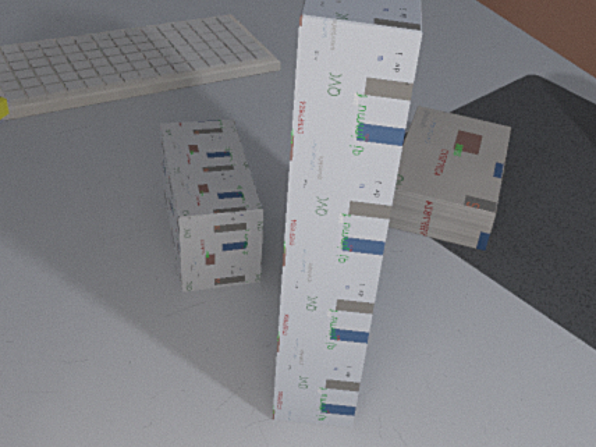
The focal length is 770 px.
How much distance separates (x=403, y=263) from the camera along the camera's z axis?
0.66m

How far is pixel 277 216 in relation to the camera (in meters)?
0.70

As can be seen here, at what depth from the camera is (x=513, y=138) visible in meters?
0.83

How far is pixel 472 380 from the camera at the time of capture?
1.837 ft

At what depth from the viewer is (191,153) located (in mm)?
630

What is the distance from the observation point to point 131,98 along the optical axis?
834mm

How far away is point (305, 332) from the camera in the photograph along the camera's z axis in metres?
0.47

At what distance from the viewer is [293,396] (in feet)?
1.67

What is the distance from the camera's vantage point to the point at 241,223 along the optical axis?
0.58 meters
